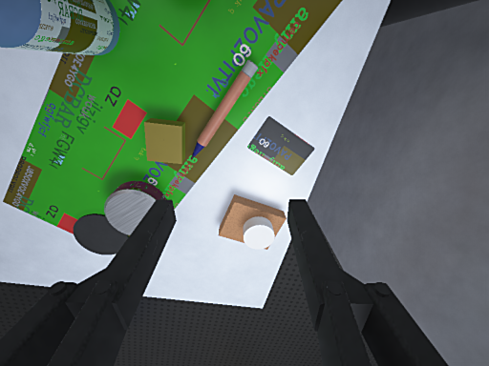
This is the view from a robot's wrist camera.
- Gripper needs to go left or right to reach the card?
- right
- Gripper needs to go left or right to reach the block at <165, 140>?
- left
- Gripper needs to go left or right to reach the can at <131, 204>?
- left
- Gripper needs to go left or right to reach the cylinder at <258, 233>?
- right
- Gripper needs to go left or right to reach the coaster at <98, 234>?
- left
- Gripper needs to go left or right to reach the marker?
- left
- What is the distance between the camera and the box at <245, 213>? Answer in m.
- 0.347 m
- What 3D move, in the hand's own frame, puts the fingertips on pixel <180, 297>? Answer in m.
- 0.129 m left, 0.363 m down, 0.189 m forward
